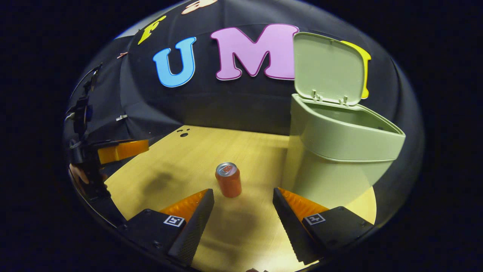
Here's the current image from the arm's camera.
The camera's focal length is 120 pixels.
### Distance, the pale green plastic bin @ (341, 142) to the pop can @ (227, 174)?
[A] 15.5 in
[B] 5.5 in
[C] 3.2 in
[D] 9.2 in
[D]

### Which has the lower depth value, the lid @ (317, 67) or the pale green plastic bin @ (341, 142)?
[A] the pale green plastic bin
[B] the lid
[A]

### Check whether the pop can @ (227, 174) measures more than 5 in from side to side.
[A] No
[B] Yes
[A]

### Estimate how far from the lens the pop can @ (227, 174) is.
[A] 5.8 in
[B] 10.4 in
[B]

